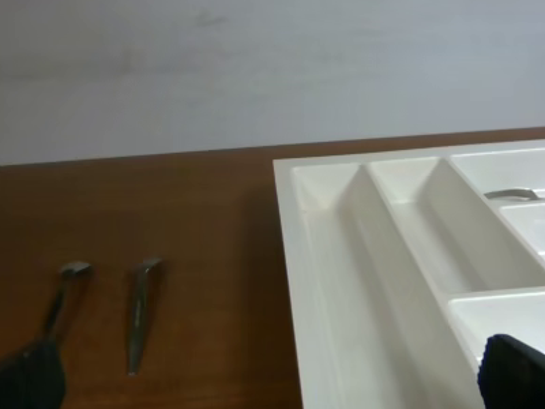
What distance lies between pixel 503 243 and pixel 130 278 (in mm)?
306

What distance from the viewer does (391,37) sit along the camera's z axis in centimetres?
55.9

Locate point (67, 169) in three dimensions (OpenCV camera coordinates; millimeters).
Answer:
(-274, -46, 591)

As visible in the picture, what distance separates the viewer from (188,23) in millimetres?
540

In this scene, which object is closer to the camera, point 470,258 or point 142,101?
point 470,258

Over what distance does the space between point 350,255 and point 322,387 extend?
19.7cm

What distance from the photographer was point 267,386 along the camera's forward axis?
0.930 ft

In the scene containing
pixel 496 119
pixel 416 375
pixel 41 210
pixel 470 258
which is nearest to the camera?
pixel 416 375

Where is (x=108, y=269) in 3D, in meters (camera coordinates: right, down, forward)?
(-0.147, 0.058, 0.398)

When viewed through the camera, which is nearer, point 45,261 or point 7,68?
point 45,261

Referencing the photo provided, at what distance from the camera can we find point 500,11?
0.55m

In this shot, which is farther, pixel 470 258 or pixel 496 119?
pixel 496 119

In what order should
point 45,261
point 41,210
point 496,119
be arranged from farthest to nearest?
point 496,119 > point 41,210 > point 45,261

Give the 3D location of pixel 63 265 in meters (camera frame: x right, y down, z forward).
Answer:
(-0.193, 0.056, 0.408)

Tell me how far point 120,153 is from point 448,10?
0.47m

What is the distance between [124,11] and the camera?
530 millimetres

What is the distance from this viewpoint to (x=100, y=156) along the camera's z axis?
2.009 feet

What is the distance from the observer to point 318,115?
0.60 meters

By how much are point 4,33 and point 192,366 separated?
0.48 meters

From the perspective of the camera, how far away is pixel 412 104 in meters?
0.60

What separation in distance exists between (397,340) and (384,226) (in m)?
0.10

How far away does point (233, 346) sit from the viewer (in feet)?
1.03

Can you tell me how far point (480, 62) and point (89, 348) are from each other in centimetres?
56.4
